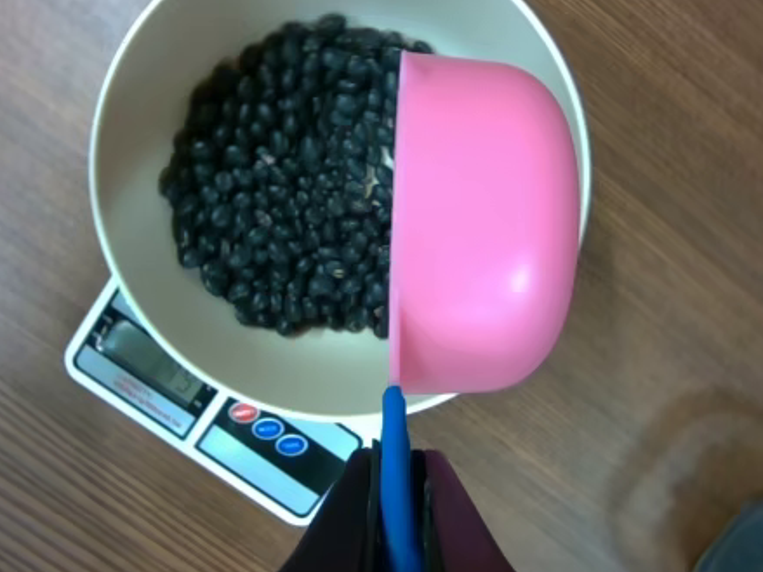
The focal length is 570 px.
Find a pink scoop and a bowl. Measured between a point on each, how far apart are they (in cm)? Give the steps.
Pink scoop: at (485, 212), depth ≈ 10.5 cm
Bowl: at (311, 376), depth ≈ 22.1 cm
Offset in the image plane ≈ 7.3 cm
Depth offset = 22.1 − 10.5 = 11.6 cm
Distance = √(offset in the image plane² + depth offset²) = √(7.3² + 11.6²) = 13.7 cm
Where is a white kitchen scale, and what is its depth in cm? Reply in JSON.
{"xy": [277, 454], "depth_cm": 28.2}
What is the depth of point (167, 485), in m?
0.300
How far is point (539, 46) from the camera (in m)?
0.190
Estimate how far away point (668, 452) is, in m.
0.310
